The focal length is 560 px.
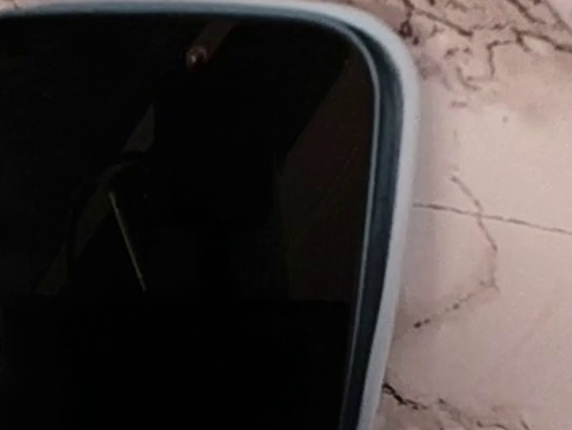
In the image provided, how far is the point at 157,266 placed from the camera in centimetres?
8.6

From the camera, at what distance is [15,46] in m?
0.076

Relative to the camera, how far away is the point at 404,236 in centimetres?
9.9

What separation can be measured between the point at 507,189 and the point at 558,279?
0.83 inches

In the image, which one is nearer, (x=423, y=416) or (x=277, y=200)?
(x=277, y=200)

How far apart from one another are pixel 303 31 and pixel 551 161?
0.054m

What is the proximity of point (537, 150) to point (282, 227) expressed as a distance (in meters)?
0.052

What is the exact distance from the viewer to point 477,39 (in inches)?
3.77

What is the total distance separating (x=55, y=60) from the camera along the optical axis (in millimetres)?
78

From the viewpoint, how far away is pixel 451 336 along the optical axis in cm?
10.3

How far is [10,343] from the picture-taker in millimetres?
87

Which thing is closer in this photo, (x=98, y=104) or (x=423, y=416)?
(x=98, y=104)

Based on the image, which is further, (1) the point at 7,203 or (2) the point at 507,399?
(2) the point at 507,399

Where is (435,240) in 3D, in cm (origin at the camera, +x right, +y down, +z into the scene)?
(2.7, 0.4, 10.0)

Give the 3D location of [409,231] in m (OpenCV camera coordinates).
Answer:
(0.022, 0.003, 0.100)

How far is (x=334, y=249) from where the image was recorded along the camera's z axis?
0.283 ft

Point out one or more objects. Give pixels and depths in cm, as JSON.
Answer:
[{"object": "light blue phone case", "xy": [162, 312], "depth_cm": 8.7}]

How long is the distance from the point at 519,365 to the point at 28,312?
9.4 centimetres
